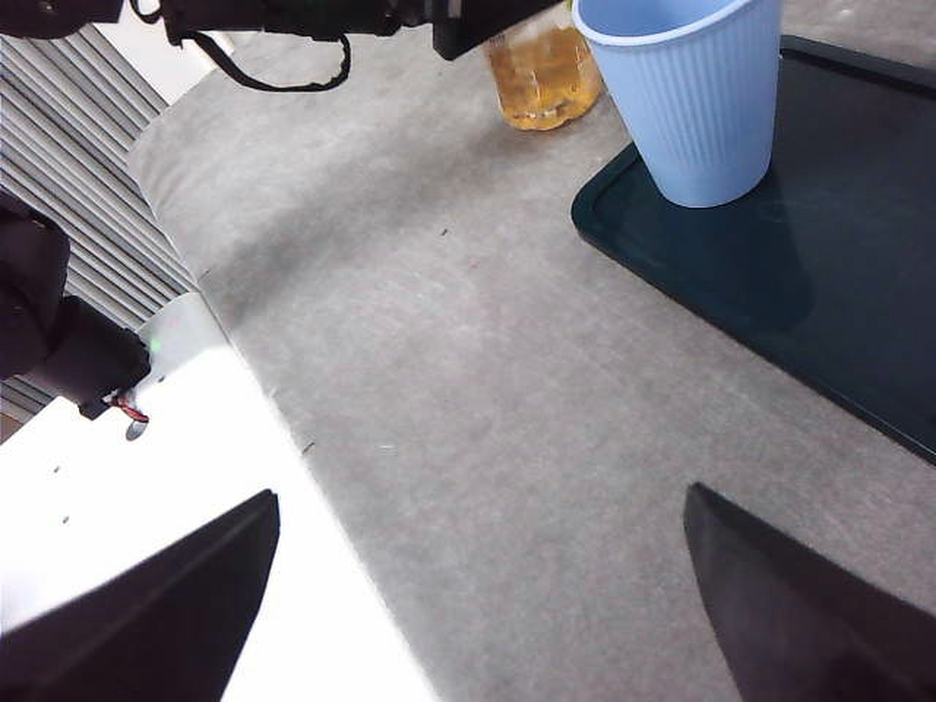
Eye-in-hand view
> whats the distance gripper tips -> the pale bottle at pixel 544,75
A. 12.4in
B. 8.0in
A
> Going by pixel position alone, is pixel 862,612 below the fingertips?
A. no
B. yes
B
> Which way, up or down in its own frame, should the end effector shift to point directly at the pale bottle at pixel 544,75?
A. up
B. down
A
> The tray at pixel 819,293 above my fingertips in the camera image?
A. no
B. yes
B
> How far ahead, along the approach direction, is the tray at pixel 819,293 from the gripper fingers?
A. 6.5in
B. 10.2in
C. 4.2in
A
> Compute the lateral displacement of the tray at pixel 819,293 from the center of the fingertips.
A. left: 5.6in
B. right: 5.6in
B
